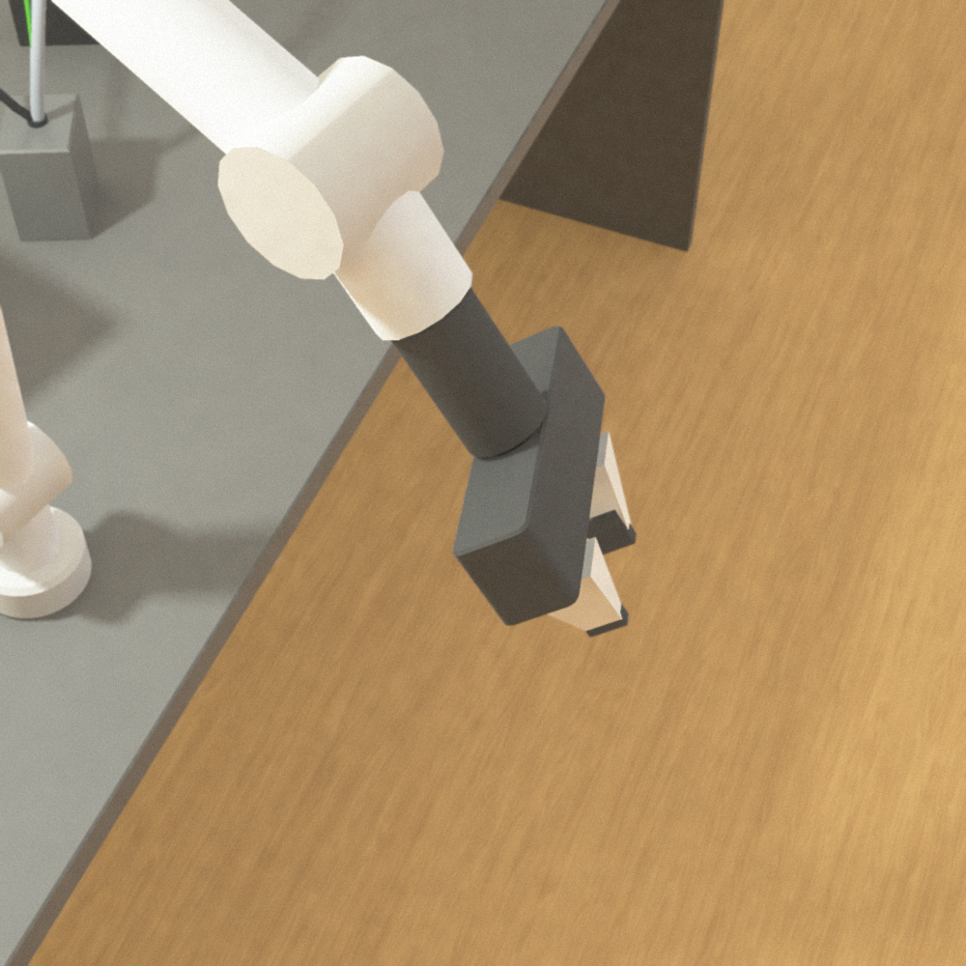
Between point (11,401) and point (79,147), the nearer to the camera turns out to be point (11,401).
Ranking point (850,344) and point (26,214) by depth, the farther comes out as point (850,344).
The distance from the camera to point (292,574) is 2.1 meters.
The distance from point (850,344) to point (26,214) is 1.3 meters.
In camera coordinates, point (567,213) has a depth of 2.5 meters.
The estimated depth of point (955,117) from the camera is 2.7 meters.
The distance of point (955,117) from point (292,574) is about 1.3 meters.
